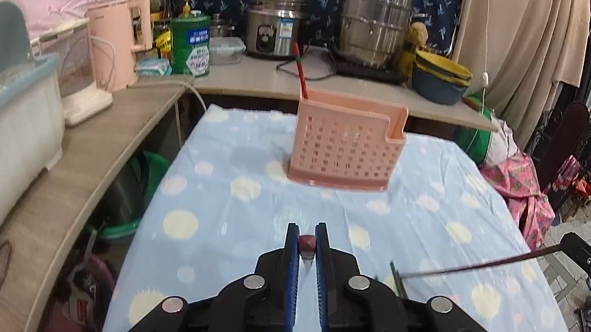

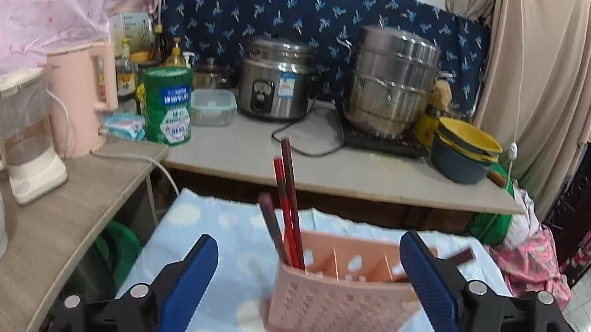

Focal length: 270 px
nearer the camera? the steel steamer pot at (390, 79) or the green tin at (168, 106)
the green tin
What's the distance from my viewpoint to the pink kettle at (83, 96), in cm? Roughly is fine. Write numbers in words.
forty centimetres
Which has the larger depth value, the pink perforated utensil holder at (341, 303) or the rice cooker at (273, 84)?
the rice cooker
